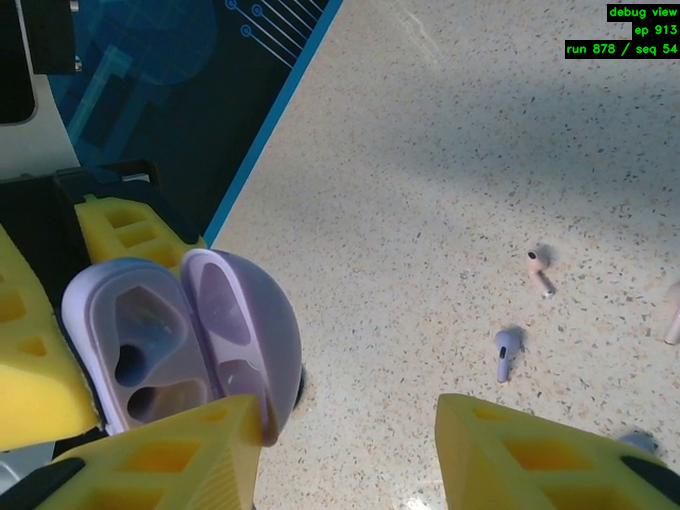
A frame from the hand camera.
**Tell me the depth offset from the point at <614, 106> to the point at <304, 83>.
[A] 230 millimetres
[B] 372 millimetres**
B

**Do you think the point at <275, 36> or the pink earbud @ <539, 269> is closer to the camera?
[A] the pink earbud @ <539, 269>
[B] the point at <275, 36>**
A

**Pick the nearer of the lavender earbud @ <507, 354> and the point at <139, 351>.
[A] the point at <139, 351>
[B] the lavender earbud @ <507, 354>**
A

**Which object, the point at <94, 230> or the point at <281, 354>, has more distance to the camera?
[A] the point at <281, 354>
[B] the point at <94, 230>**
B

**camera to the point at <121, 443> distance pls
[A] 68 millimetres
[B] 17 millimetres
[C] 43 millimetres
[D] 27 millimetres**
A

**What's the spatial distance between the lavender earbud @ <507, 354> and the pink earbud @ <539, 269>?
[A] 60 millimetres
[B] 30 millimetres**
A

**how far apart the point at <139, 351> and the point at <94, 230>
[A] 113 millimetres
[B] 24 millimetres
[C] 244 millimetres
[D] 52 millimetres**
D

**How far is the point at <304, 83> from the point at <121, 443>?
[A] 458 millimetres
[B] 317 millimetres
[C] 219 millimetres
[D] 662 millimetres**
D

